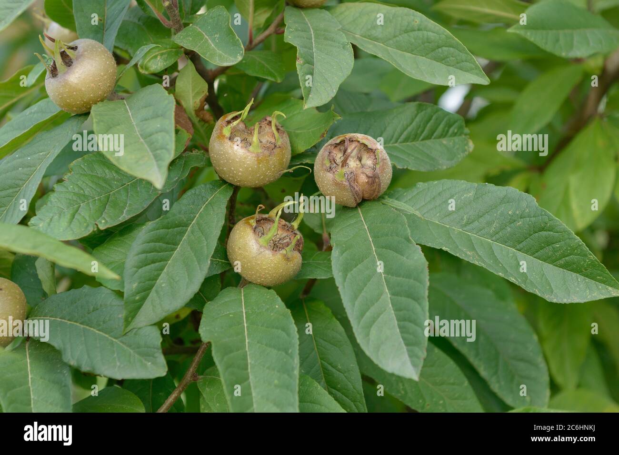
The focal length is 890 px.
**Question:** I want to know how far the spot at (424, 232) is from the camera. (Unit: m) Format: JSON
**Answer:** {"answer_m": 0.450}

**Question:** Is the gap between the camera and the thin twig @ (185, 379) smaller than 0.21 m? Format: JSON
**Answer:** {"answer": false}

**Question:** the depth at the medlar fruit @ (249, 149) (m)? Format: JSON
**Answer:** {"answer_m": 0.446}

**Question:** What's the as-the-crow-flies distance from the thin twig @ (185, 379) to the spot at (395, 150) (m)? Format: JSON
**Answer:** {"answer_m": 0.176}

